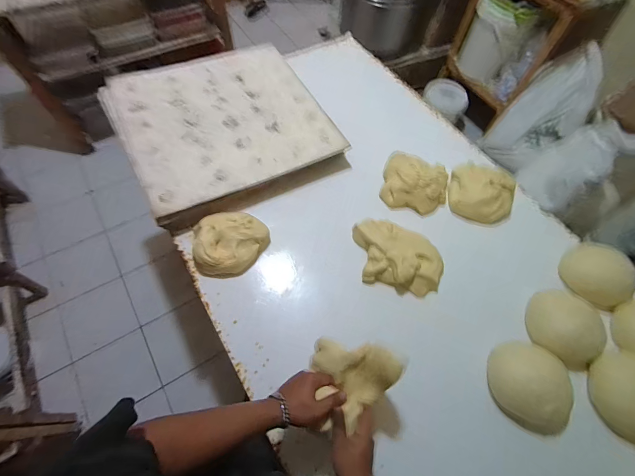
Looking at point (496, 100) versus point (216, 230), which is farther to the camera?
point (496, 100)

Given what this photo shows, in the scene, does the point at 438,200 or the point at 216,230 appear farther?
the point at 438,200

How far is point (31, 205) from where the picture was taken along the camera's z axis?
1951mm

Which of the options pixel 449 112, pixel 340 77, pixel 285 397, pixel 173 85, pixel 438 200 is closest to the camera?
pixel 285 397

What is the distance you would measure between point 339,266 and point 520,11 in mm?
1895

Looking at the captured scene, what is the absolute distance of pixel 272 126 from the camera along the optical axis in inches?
39.47

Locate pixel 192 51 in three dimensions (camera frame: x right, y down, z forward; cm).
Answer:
(-79.7, -119.3, 204.0)

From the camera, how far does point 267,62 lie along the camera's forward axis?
1159 millimetres

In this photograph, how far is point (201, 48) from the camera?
204.1cm

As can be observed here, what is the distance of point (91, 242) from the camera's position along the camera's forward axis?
1.813 meters

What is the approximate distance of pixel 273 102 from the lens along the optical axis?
1066 millimetres

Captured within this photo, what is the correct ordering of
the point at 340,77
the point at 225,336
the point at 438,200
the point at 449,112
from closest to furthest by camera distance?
the point at 225,336, the point at 438,200, the point at 340,77, the point at 449,112

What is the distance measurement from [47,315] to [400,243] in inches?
71.17

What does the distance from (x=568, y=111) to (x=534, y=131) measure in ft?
0.588

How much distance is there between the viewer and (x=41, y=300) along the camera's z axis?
1.665 metres

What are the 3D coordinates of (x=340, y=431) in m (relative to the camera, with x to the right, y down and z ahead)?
(0.039, 0.335, 0.552)

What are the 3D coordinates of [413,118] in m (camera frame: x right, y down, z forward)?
(0.350, -0.435, 1.158)

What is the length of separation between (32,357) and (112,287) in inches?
17.57

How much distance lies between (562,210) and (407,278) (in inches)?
51.14

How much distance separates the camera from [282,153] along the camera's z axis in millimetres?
956

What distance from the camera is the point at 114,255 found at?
1.766 meters

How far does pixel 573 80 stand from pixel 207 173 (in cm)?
208.5
